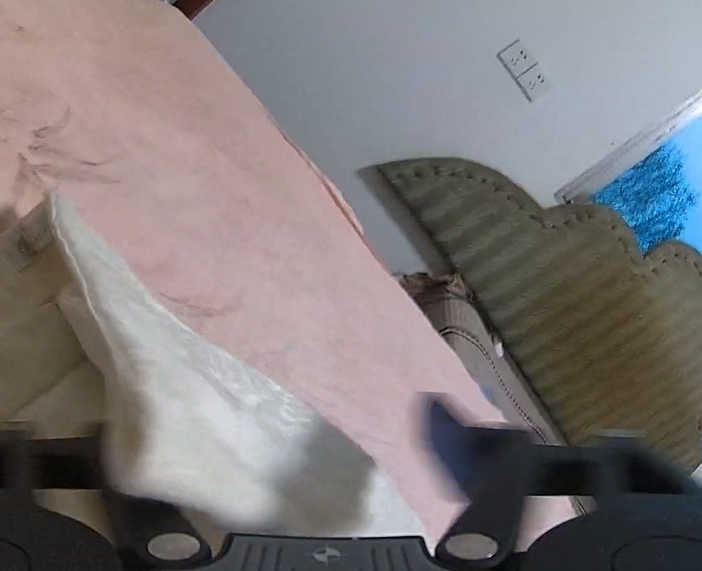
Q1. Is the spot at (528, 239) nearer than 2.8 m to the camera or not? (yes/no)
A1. Yes.

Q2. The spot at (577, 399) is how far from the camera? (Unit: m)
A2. 1.55

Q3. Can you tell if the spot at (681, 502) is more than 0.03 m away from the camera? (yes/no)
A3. Yes.

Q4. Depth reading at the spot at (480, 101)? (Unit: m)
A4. 1.32

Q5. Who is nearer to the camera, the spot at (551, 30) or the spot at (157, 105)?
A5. spot at (157, 105)

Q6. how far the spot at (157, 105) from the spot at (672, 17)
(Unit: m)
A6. 1.54

